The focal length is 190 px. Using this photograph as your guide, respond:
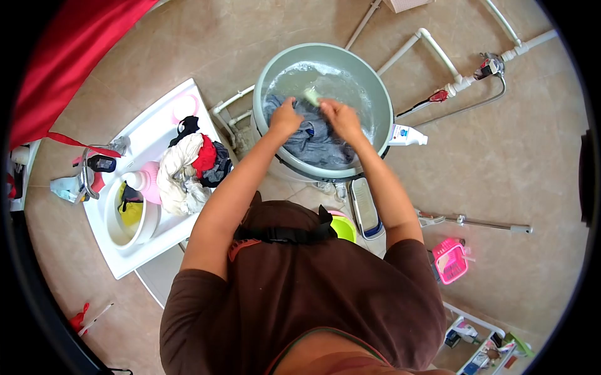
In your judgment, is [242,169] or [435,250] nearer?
[242,169]

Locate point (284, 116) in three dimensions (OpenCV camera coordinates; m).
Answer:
(-0.036, -0.132, 0.406)

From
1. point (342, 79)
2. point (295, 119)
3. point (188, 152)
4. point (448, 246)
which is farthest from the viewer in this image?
point (448, 246)

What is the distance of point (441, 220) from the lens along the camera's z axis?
888 mm

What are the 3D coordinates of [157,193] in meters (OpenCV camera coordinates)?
(-0.470, 0.054, 0.498)

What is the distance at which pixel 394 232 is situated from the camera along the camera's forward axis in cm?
37.4

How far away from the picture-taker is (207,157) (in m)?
0.543

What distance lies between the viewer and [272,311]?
0.194 metres

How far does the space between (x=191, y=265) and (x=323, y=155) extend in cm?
43.3

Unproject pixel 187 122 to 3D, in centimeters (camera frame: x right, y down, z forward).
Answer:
(-38.1, -18.4, 54.7)

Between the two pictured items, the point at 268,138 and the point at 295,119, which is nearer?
the point at 268,138

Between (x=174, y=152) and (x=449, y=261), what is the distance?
59.91 inches

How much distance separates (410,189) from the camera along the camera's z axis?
1.159 m

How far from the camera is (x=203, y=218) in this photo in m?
0.295

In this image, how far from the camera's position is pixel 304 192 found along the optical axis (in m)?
1.446

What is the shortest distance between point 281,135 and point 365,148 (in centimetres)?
18.2

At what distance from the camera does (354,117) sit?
42.5cm

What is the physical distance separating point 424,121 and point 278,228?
854mm

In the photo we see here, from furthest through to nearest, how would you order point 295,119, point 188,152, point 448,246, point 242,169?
point 448,246 → point 188,152 → point 295,119 → point 242,169

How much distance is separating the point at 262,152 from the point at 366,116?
1.297 feet

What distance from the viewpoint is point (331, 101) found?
0.440 metres

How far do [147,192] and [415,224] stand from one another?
778 millimetres
